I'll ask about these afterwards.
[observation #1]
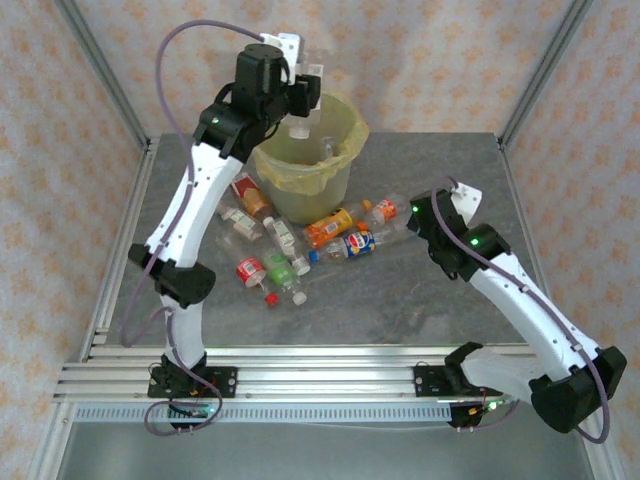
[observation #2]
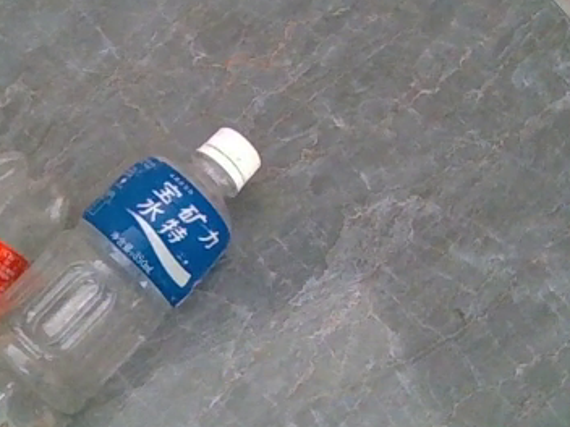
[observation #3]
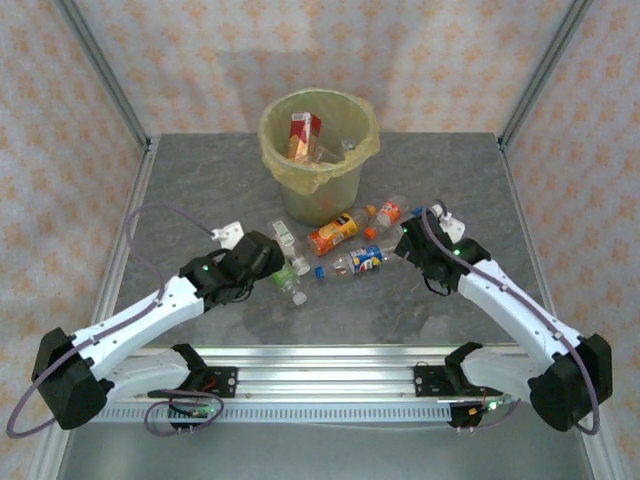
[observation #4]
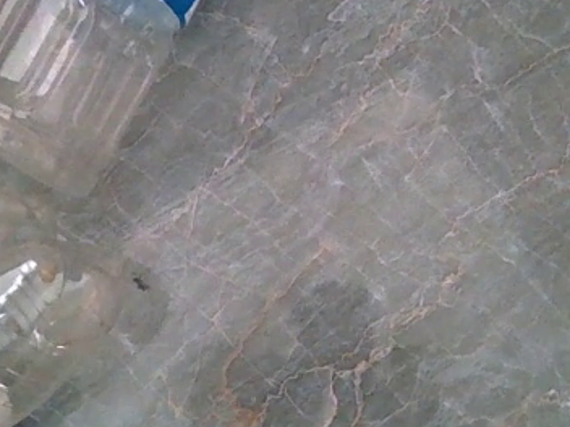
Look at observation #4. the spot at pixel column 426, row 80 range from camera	235 mm.
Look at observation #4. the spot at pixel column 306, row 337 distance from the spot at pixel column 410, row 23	121 mm.
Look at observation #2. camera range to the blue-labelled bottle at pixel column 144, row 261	289 mm.
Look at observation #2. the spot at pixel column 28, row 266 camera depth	310 mm.
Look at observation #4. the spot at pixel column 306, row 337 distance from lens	224 mm.
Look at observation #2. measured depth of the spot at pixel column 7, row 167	314 mm.
